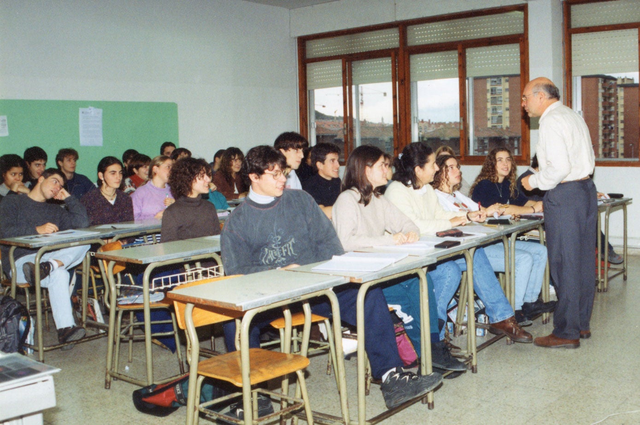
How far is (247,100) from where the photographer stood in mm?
8523

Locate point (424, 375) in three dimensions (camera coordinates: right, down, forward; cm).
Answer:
(46, 72, 285)

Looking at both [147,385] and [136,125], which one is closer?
[147,385]

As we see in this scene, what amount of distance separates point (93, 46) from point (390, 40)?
360 centimetres

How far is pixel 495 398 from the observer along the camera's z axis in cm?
303

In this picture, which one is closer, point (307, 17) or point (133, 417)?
point (133, 417)

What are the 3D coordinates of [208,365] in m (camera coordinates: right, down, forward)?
(-0.41, 0.56, 2.35)

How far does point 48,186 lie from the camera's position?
4.53m

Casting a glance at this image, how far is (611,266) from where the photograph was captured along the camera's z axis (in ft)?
20.0

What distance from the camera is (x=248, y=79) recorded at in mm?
8531

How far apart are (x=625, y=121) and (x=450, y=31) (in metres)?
2.22

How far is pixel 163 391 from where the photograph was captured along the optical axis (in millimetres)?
2916

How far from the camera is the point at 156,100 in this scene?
7434 millimetres

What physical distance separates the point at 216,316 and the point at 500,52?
19.1 feet

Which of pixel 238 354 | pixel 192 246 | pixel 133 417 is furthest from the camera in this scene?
pixel 192 246

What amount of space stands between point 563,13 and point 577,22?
18 centimetres

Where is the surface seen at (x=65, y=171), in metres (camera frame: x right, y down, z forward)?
(-2.50, -0.40, 6.34)

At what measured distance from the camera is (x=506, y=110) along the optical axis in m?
7.43

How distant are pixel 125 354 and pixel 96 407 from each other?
33.3 inches

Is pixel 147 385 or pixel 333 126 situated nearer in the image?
pixel 147 385

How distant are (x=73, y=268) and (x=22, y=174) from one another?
70.9 inches

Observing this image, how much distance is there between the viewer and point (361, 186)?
3402mm

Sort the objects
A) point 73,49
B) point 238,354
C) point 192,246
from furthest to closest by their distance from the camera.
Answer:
point 73,49
point 192,246
point 238,354
